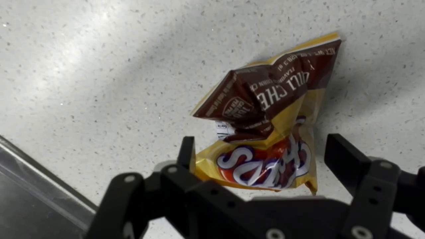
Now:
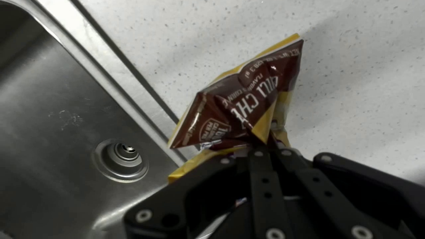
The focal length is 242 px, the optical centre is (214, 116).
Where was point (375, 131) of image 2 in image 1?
hidden
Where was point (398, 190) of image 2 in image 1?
on the gripper
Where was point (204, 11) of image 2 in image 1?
[129, 138]
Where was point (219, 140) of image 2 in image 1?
moved
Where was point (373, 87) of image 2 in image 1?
[335, 189]
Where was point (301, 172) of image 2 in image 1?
on the gripper
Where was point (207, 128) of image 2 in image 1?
moved
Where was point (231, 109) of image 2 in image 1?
moved
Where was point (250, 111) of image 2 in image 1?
moved
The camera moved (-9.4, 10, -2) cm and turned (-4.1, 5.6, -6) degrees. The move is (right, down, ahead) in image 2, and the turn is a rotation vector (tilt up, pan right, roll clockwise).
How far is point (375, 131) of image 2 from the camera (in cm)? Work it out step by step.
Same point in image 1: hidden, so can't triangulate
Estimated depth ≈ 30.9 cm
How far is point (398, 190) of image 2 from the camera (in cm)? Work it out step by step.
Same point in image 1: it moves with the camera, so can't triangulate
Estimated depth ≈ 9.4 cm
